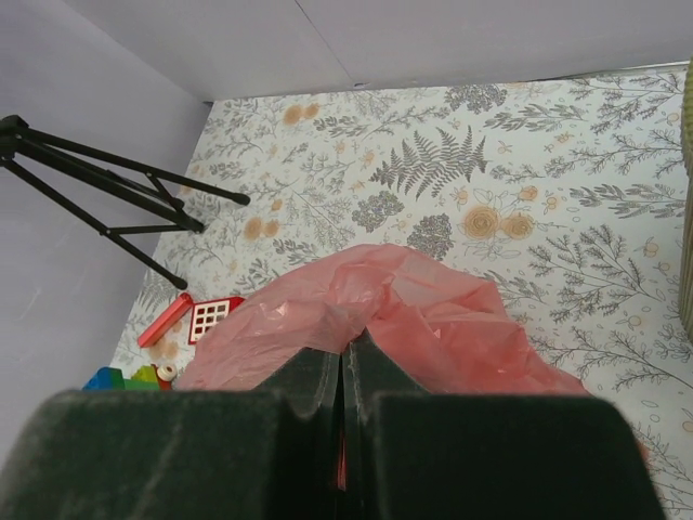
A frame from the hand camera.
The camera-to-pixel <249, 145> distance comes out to seven hundred forty-five millimetres.
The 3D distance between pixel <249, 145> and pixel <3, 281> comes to four hundred forty-eight millimetres.
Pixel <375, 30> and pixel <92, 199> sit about five hundred sixty-six millimetres from each other.
